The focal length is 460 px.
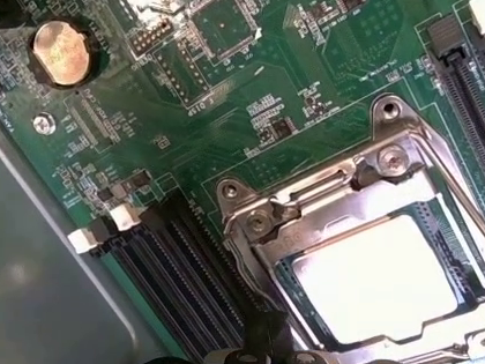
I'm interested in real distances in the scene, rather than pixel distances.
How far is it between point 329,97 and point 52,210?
108 mm

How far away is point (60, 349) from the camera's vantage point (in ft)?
0.48

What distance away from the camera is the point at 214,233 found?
0.16 m

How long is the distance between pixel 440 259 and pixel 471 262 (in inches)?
0.39

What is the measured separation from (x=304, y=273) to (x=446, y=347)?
0.179ft

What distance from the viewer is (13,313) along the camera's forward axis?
0.449ft

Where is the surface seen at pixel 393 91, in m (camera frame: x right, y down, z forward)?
(0.043, -0.026, 0.131)

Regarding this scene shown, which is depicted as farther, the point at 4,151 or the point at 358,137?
the point at 4,151

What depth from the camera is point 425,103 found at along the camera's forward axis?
0.13 meters

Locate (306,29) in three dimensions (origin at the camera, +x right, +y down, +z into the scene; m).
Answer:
(0.018, -0.043, 0.130)

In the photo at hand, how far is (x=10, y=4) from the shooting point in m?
0.14

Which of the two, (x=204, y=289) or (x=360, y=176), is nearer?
(x=360, y=176)

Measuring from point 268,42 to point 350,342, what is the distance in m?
0.10

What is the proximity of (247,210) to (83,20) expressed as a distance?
80 mm

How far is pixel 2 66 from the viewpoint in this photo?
0.15 metres

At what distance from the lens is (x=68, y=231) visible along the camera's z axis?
6.66 inches

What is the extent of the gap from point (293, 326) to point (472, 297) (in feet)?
0.20

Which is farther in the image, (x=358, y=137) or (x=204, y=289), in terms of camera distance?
(x=204, y=289)

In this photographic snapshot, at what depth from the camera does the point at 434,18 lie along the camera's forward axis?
0.12 metres

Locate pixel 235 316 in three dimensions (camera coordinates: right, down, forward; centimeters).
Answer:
(-0.2, 5.0, 16.9)

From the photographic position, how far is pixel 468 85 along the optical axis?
12.1 cm
